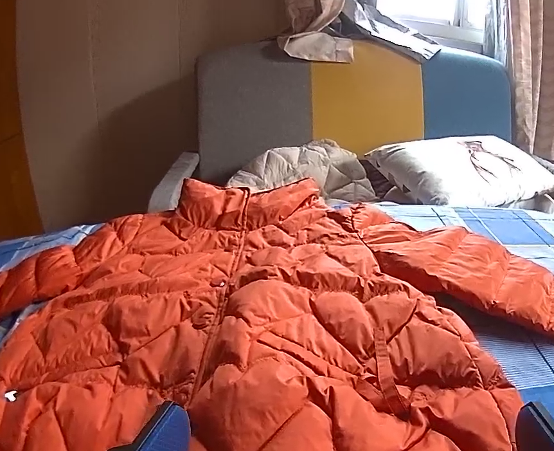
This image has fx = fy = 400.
distance from the pale quilted garment @ (x=303, y=165) to the pillow @ (x=470, y=175) is roughly 18.4 inches
The depth of the pale quilted garment @ (x=303, y=165) exceeds that of the point at (x=400, y=437) by 36.9 inches.
In camera coordinates, the pillow @ (x=470, y=175) has a depth of 37.0 inches.
Comparing the orange quilted puffer jacket @ (x=258, y=355) and the point at (x=373, y=67), the more distant object is the point at (x=373, y=67).
The point at (x=211, y=113) sits 50.3 inches from the camera.
Between the point at (x=103, y=87) and the point at (x=377, y=153), the one more in the foreground is the point at (x=377, y=153).
